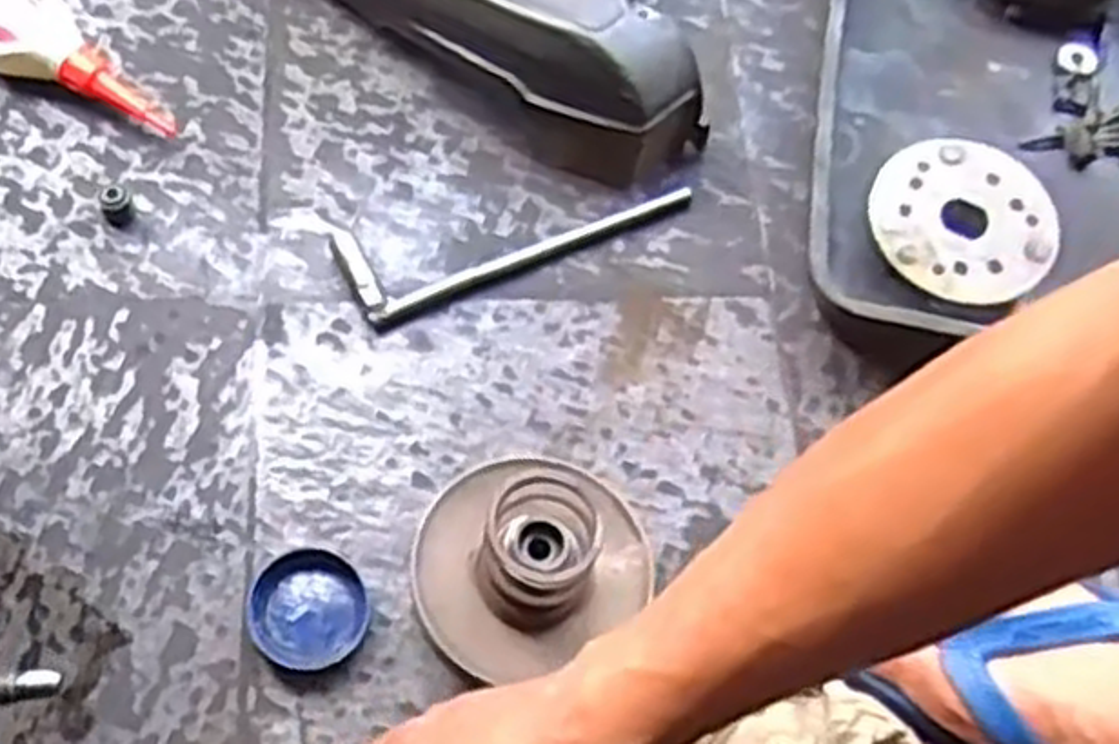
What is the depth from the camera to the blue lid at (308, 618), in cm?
62.7
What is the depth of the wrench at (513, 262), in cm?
72.3
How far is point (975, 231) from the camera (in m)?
0.70
